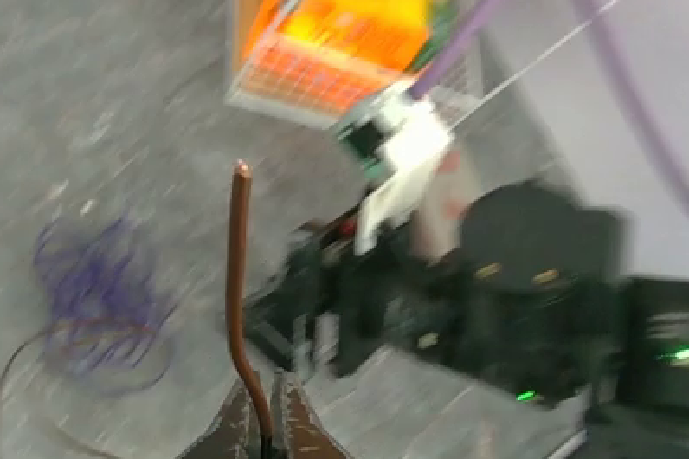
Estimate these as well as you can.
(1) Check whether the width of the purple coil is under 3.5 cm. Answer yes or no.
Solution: No
